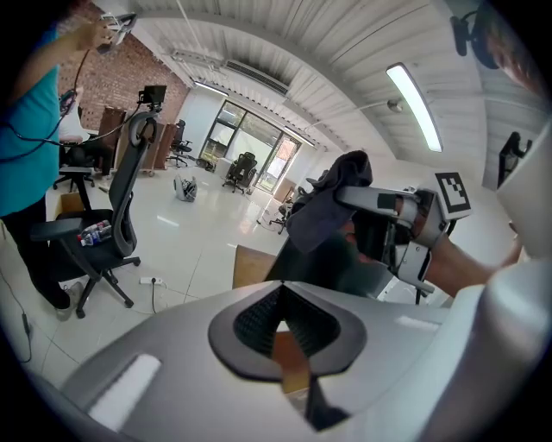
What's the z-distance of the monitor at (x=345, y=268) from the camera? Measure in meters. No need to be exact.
0.3 m
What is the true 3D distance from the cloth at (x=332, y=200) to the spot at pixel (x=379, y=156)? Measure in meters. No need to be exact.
3.5 m
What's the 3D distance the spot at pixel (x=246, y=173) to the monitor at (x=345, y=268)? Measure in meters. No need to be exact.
3.4 m
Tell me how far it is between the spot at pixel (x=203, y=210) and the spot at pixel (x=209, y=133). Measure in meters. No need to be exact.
3.8 m
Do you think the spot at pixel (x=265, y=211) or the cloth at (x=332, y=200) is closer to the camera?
the cloth at (x=332, y=200)
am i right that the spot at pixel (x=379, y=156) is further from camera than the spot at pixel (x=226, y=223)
yes
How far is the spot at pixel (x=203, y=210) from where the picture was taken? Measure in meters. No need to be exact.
1.9 m
